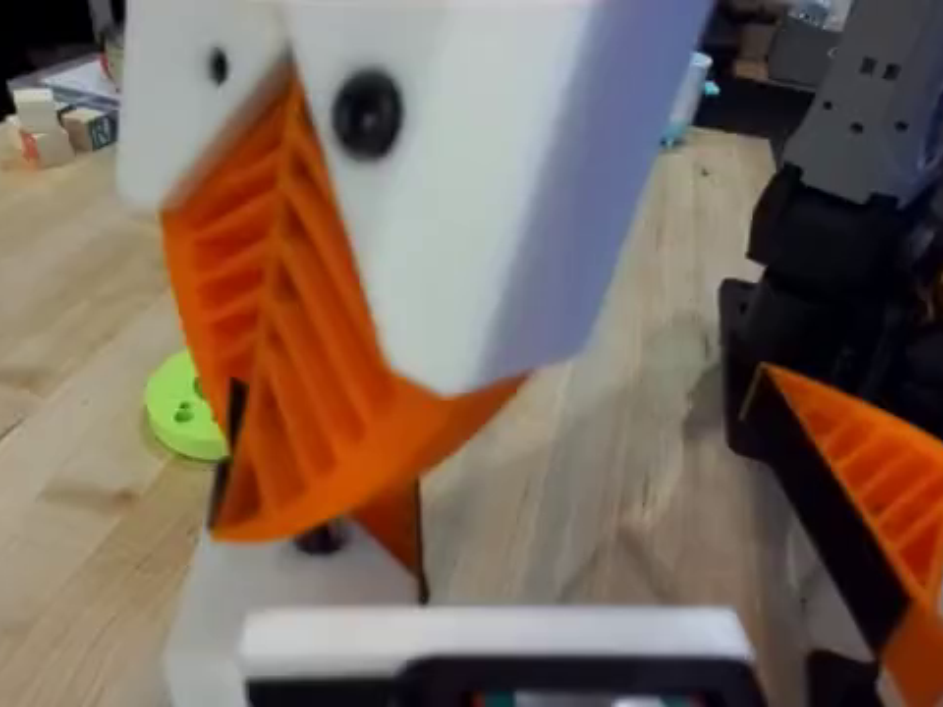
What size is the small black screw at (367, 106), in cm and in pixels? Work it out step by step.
Real size: about 1.1 cm
Endpoints: (367, 69), (367, 160)
Size in pixels = 160 - 69 = 91 px
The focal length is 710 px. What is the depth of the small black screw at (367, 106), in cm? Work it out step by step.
Distance from the camera = focal length * real size / size in pixels = 710 * 1.1 / 91 = 8.6 cm
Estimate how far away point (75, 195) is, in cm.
60.6
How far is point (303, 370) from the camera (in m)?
0.12
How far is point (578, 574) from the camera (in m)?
0.34
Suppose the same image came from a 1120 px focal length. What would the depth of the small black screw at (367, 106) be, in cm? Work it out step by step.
Distance from the camera = focal length * real size / size in pixels = 1120 * 1.1 / 91 = 13.5 cm
